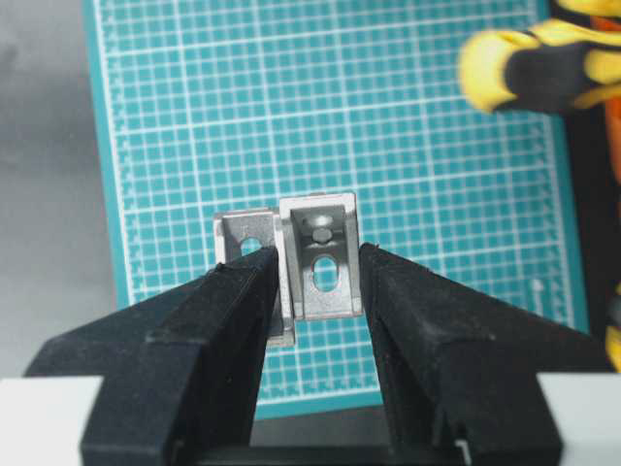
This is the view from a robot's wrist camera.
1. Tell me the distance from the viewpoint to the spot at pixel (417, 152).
15.3 inches
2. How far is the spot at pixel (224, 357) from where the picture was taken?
3.4 inches
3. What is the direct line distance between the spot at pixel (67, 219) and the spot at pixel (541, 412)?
14.3 inches
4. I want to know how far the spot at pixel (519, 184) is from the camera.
15.5 inches
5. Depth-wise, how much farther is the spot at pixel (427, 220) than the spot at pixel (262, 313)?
10.1 inches
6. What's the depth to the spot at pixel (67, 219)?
15.5 inches
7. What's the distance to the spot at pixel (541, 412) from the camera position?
3.1 inches
